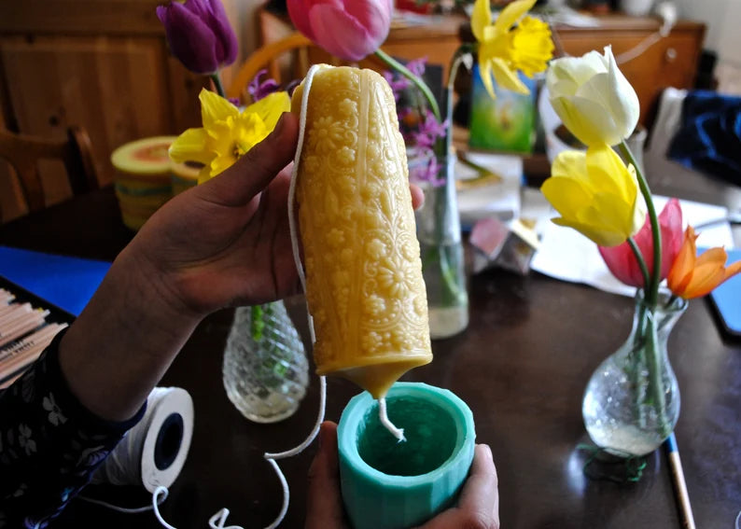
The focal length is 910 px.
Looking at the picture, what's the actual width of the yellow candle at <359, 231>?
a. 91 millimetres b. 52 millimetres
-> b
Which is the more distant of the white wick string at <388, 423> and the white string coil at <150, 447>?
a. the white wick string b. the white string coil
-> b
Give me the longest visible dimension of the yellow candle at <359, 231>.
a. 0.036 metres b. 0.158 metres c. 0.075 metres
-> b
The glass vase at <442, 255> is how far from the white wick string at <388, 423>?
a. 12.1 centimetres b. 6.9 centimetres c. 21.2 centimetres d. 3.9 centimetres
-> c
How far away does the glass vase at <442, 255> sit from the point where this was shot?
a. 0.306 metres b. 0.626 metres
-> b
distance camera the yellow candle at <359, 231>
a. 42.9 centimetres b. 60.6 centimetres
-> a
